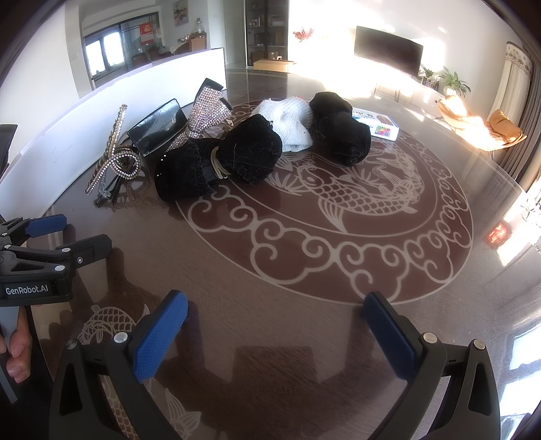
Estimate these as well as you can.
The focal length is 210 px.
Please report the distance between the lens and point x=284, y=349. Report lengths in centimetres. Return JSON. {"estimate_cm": 10}
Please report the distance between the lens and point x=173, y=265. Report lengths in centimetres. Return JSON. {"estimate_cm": 13}
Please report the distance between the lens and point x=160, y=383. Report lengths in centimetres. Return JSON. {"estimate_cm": 9}
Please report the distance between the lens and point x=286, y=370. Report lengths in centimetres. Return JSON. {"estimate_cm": 10}
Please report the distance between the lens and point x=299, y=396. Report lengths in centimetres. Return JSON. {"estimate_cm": 9}
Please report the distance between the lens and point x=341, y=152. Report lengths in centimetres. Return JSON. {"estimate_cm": 17}
